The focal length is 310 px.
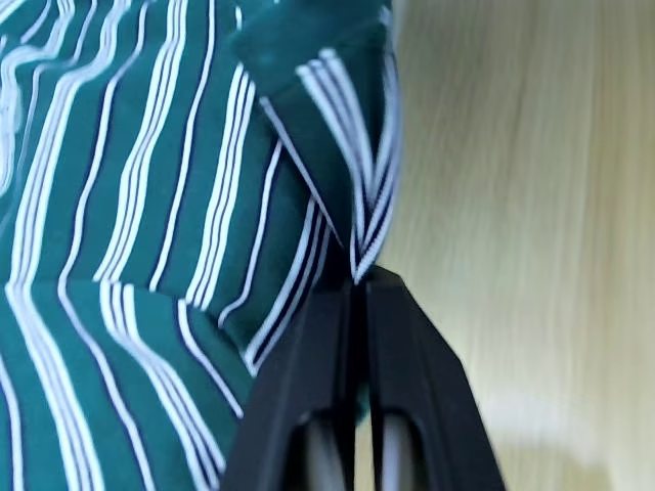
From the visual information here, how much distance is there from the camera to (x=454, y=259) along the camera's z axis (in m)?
0.15

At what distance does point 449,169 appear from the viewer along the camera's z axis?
0.523 feet

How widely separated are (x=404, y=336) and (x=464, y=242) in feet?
0.34

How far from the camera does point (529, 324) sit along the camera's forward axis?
0.14 metres

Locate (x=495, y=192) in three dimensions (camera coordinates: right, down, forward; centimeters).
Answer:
(7.9, -3.5, 15.5)

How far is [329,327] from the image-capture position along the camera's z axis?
0.210 ft

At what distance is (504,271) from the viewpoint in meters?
0.15

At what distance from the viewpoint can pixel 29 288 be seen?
0.443 ft

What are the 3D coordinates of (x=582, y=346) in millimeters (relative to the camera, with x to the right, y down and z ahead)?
(110, 37, 139)

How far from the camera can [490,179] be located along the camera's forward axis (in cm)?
15.7

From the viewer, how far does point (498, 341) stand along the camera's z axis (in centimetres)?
14.3

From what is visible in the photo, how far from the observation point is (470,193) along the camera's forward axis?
156 mm

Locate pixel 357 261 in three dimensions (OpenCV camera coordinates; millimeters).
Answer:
(5, -1, 79)
